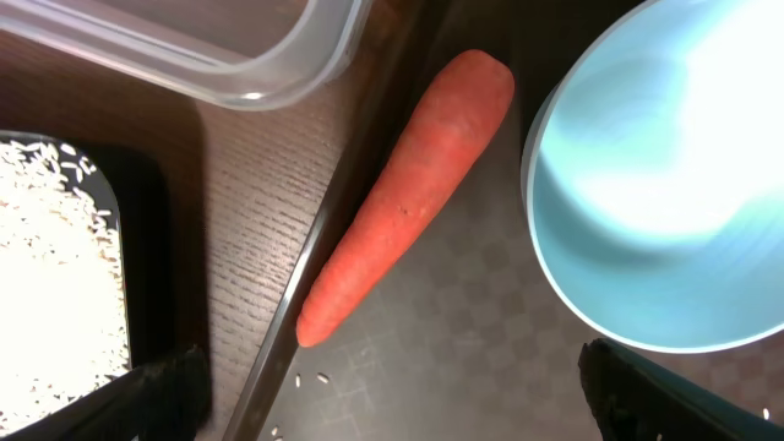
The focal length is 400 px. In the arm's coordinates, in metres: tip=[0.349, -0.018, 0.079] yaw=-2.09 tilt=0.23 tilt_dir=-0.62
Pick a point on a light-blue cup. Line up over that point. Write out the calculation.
Light-blue cup: at (654, 157)
Spot straight below the gripper: (388, 269)
Error right in the picture ≈ 0.112 m
Error up in the picture ≈ 0.044 m
Picture right, in the arm's axes = (cos(yaw), sin(yaw)) = (cos(-2.09), sin(-2.09)) = (-0.496, -0.868)
Picture up, in the arm's axes = (-sin(yaw), cos(yaw)) = (0.868, -0.496)
Move = error right × picture right + error up × picture up = 0.112 × (-0.496, -0.868) + 0.044 × (0.868, -0.496) = (-0.017, -0.119) m
Goal = tip + move = (0.349, -0.018) + (-0.017, -0.119) = (0.332, -0.137) m
Length of the move = √((-0.017)² + (-0.119)²) = 0.120 m
Already lined up (within 0.02 m)? 0.120 ≥ 0.02, so no
